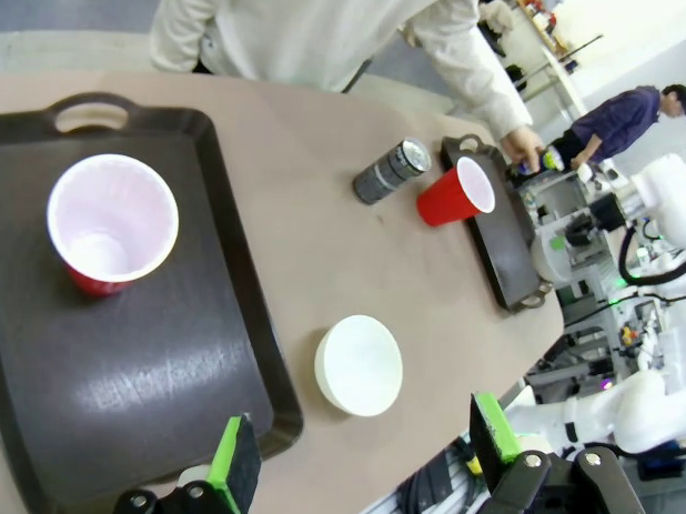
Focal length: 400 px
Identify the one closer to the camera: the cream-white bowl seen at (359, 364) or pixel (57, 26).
the cream-white bowl seen at (359, 364)

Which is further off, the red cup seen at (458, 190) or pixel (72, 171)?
the red cup seen at (458, 190)

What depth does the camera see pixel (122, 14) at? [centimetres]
~134.9 centimeters

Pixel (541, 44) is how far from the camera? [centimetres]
~322.7 centimeters

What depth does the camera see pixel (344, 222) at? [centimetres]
~55.6 centimeters

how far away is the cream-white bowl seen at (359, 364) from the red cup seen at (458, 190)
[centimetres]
~31.5 centimeters

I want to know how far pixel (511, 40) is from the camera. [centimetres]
~344.7 centimeters

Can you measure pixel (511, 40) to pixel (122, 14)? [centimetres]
~358.6 centimeters

